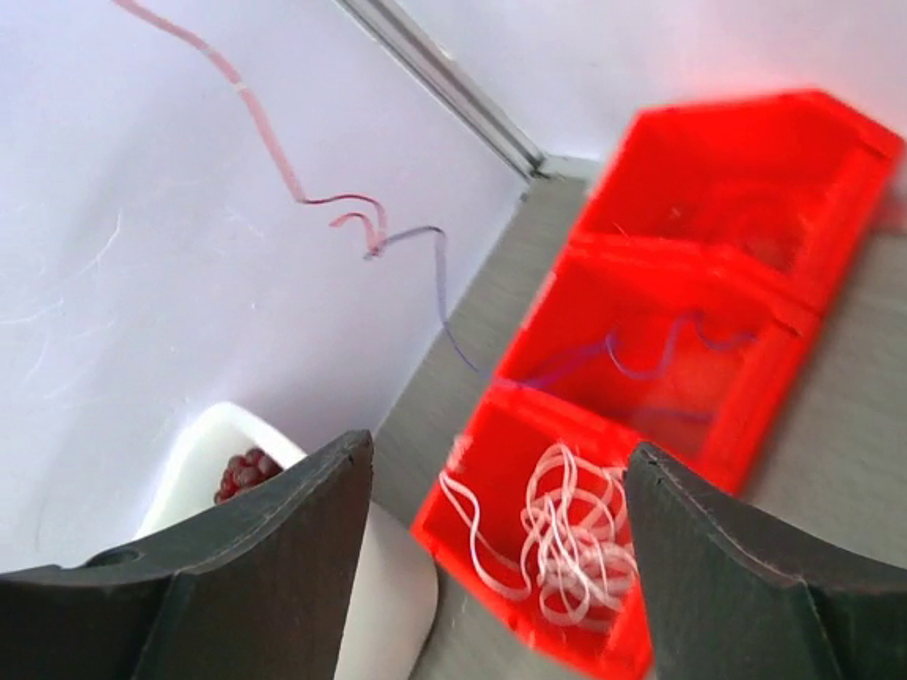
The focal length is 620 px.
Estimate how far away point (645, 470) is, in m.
0.13
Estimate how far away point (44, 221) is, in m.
0.51
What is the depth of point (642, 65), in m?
0.44
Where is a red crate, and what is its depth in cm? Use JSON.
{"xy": [776, 180], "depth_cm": 44.1}
